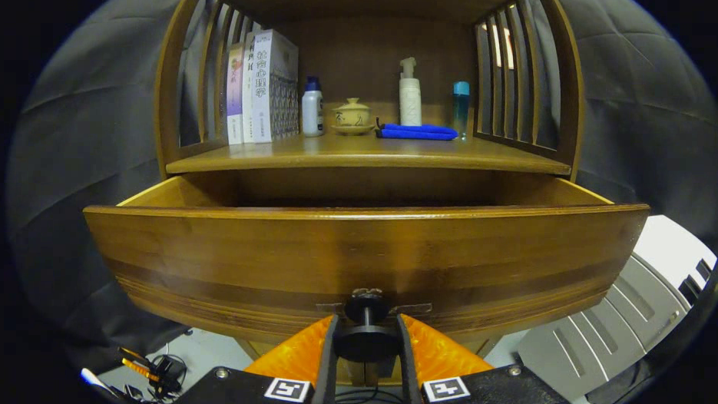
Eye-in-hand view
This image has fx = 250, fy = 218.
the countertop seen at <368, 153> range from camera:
26 cm
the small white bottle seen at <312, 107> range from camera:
44 cm
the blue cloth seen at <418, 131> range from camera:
41 cm
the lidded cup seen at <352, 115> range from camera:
44 cm
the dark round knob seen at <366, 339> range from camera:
11 cm
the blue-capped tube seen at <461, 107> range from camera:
46 cm
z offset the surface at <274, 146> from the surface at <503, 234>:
21 cm
